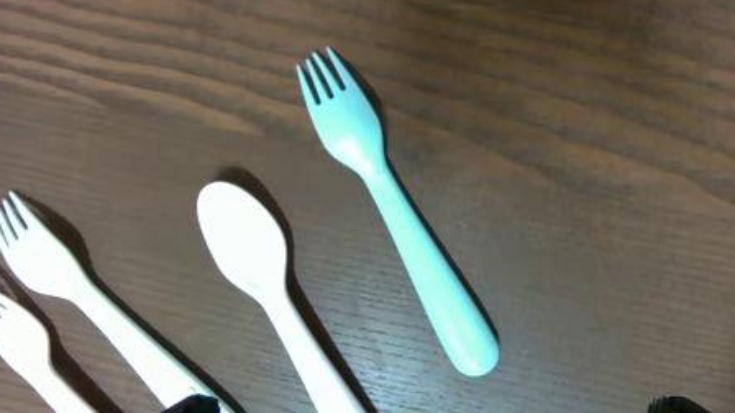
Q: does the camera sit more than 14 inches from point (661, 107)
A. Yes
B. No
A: B. No
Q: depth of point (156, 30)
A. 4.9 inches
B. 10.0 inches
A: B. 10.0 inches
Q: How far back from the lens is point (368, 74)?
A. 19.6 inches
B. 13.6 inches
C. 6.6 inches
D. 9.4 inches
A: D. 9.4 inches
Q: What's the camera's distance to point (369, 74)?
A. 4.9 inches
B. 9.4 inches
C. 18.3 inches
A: B. 9.4 inches
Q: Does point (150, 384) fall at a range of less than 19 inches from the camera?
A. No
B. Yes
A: B. Yes
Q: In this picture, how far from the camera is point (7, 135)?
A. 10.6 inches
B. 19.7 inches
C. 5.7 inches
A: A. 10.6 inches
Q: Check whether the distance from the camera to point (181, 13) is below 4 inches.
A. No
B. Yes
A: A. No
